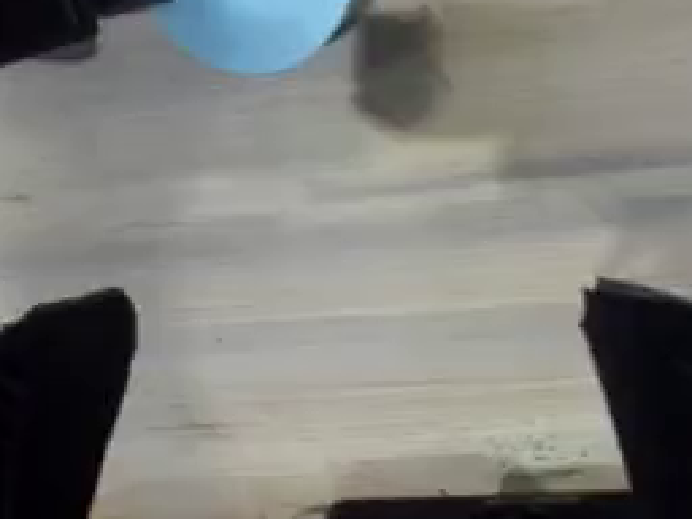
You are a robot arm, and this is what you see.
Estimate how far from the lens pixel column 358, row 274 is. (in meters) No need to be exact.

0.44 meters

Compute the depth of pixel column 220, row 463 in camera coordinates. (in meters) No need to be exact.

0.49 meters

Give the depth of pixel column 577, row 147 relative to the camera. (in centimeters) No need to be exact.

40 centimeters

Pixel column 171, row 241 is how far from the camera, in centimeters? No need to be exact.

45 centimeters

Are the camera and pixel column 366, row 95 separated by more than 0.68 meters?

No

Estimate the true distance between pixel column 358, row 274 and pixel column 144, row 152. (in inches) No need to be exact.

4 inches

